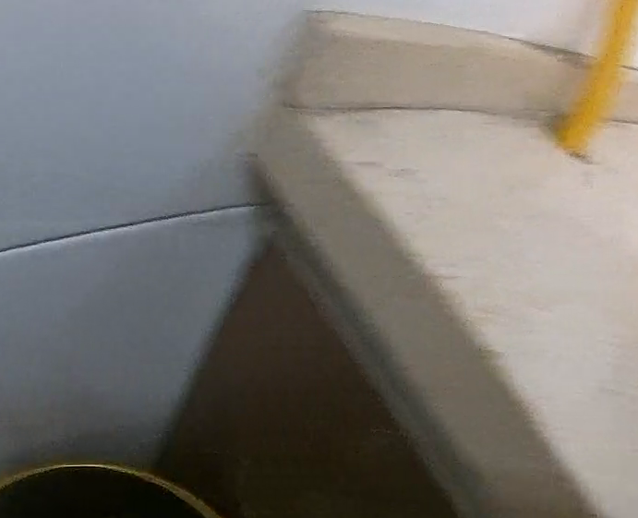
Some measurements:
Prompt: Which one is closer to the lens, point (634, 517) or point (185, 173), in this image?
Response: Point (634, 517).

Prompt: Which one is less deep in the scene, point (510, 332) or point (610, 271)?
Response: Point (510, 332).

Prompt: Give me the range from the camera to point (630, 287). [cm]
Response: 31.7 cm.

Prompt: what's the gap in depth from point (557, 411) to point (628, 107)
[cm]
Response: 24.7 cm.

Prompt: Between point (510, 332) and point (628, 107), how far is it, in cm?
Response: 31.8 cm.

